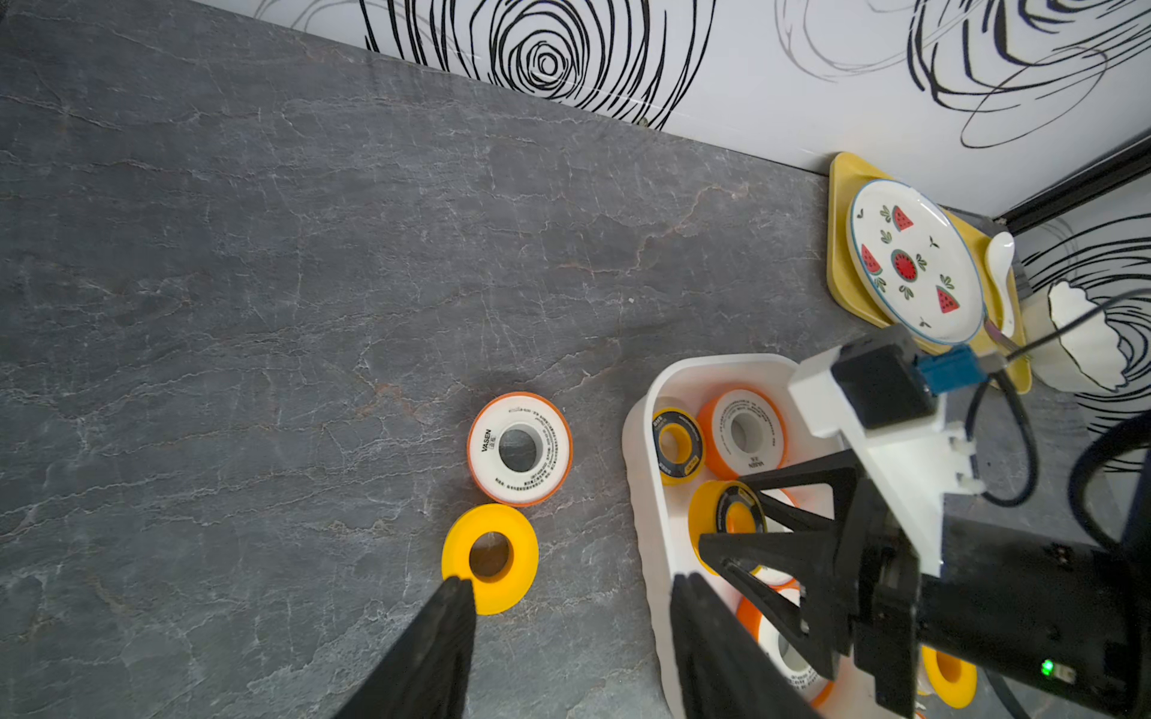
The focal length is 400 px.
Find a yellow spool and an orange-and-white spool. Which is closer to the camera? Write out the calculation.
Yellow spool: at (501, 590), depth ≈ 24.0 cm
Orange-and-white spool: at (521, 410), depth ≈ 27.8 cm
Compare the depths: 24.0 < 27.8
Closer to the camera: yellow spool
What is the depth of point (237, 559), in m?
0.227
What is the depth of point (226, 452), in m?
0.239
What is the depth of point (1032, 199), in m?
0.604
